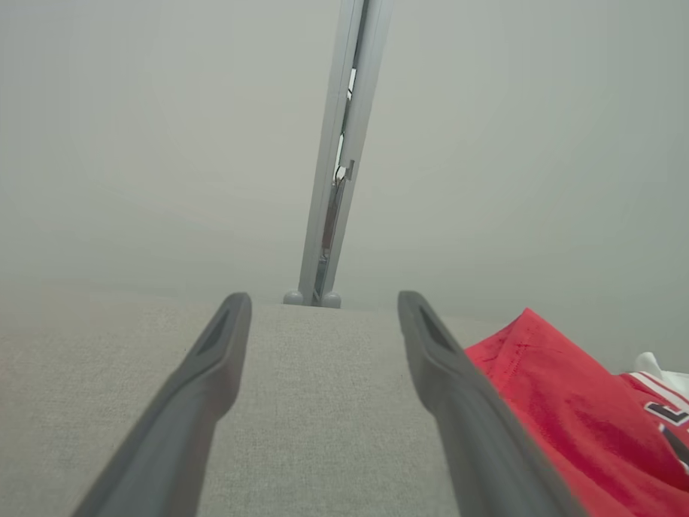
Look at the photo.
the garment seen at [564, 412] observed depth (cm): 26.9
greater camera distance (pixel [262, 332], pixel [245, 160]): pixel [245, 160]
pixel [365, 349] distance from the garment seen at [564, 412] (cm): 16.9
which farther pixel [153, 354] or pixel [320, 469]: pixel [153, 354]
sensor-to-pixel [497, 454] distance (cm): 6.0
